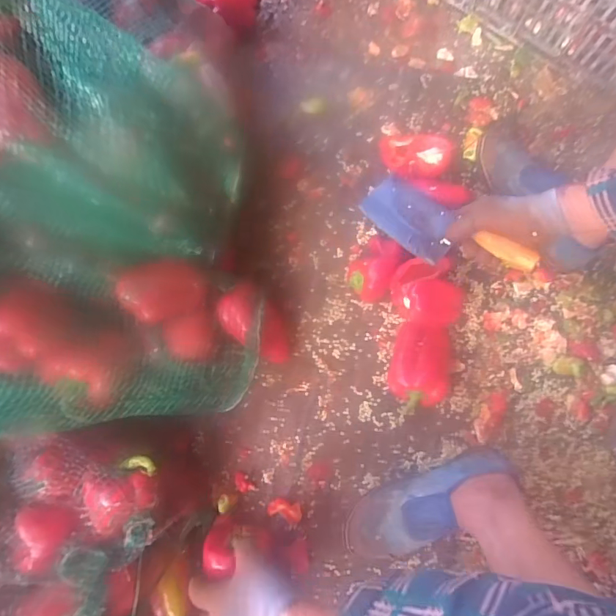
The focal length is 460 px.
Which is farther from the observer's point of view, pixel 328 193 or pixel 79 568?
pixel 328 193

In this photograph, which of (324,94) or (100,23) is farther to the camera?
(324,94)

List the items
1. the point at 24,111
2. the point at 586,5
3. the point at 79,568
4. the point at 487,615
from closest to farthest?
the point at 487,615 → the point at 24,111 → the point at 79,568 → the point at 586,5

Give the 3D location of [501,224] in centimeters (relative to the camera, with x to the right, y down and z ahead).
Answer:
(24.7, -10.6, 57.7)

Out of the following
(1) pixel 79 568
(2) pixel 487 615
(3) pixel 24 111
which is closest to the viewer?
(2) pixel 487 615

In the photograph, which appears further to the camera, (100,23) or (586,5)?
(586,5)

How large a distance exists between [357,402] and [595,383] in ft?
1.118

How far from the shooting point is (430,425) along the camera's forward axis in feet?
2.096

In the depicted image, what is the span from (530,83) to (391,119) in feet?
0.797

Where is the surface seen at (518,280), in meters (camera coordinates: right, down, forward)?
(0.318, -0.041, 0.682)

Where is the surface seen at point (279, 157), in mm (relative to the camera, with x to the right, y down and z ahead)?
(-43, -230, 697)

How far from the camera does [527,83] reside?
73.6 centimetres

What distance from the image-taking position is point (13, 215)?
0.435 m

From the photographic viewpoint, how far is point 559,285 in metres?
0.680

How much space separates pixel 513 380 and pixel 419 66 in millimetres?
519

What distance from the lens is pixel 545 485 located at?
639 mm

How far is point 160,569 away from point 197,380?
0.750ft

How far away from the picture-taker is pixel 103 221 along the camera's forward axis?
484mm

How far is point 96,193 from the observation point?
46.9 centimetres

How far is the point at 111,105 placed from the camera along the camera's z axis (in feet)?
1.474

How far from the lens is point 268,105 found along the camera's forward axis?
2.332 feet

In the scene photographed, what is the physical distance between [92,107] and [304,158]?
0.330 meters

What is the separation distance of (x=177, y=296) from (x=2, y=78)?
264mm
